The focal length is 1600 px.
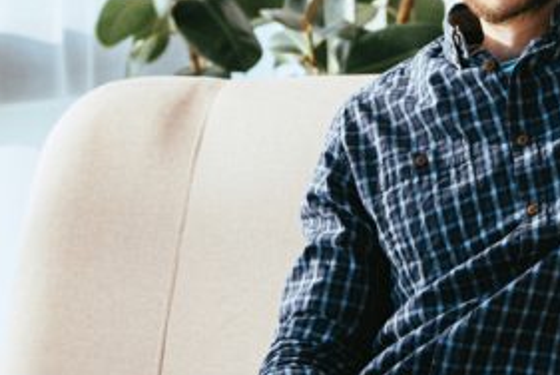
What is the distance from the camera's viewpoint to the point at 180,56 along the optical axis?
354 cm

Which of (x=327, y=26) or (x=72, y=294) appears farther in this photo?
(x=327, y=26)

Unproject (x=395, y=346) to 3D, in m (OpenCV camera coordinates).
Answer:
(0.11, 0.16, 1.59)

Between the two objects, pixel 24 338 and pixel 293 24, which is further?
pixel 293 24

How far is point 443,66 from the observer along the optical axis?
66.2 inches

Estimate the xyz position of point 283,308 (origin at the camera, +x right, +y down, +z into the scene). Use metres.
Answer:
(0.00, 0.13, 1.70)

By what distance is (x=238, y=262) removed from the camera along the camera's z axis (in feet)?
6.22

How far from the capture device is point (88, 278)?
1.97 m

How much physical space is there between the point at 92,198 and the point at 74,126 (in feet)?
0.40

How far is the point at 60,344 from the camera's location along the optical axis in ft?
6.41

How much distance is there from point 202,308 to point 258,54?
0.98 meters

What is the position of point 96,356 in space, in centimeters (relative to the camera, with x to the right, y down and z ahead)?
(-22, 20, 194)

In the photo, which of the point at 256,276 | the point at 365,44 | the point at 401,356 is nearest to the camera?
the point at 401,356

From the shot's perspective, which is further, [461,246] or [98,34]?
[98,34]

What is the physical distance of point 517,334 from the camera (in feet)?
4.92

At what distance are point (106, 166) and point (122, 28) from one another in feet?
3.07

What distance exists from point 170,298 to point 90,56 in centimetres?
138

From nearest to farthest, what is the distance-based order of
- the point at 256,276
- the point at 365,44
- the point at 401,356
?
the point at 401,356
the point at 256,276
the point at 365,44

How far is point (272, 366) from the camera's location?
164 centimetres

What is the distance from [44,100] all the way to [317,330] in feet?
5.10

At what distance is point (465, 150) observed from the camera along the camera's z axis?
5.33 feet

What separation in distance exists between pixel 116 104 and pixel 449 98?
0.57 meters

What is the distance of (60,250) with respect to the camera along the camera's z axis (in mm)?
1997
